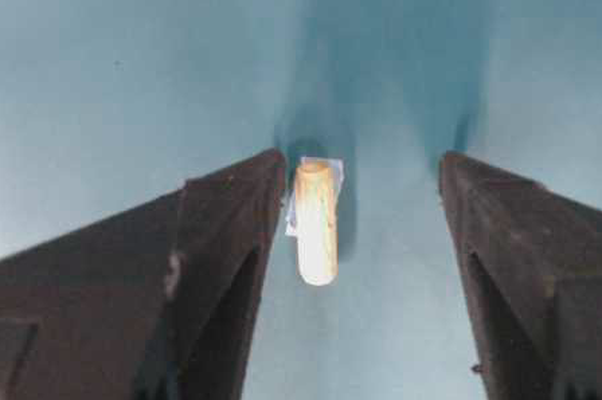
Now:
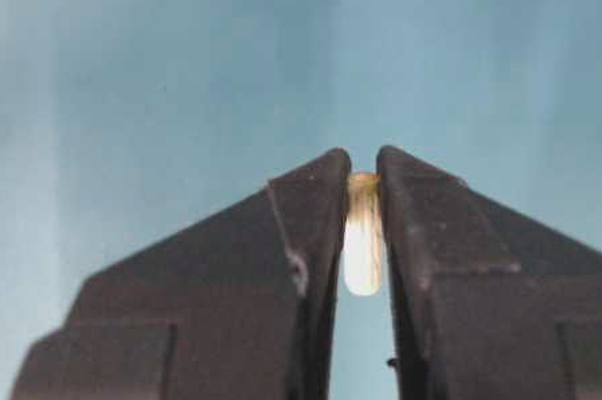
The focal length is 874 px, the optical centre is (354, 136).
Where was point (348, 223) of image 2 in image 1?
moved
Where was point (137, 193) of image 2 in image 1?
[87, 188]
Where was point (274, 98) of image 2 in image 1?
[256, 62]
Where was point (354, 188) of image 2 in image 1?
moved
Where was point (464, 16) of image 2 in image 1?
out of view
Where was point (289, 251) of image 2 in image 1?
on the gripper
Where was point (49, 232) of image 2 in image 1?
out of view
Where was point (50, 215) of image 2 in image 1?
out of view
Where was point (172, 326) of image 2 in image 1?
on the gripper
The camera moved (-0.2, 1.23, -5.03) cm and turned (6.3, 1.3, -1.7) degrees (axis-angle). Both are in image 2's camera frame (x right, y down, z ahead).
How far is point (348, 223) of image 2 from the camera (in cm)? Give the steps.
Same point in image 1: it moved, so can't triangulate
Depth by eye ≈ 14.7 cm
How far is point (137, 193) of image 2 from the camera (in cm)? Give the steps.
Same point in image 1: (87, 188)
Lens distortion: small
Without the rotation = (87, 188) rotated by (-6.3, -1.3, 1.7) degrees = (59, 278)
Shift in y = 278 - 193 = 85 px
Pixels from centre = 278 - 136 = 142 px
Depth = (focal length × move down - pixels from centre × move ahead) / shift = (874 × 1.23 - 142 × (-5.03)) / 85 = (1075.02 - (-714.26)) / 85 = 1789.28 / 85 = 21.1 cm
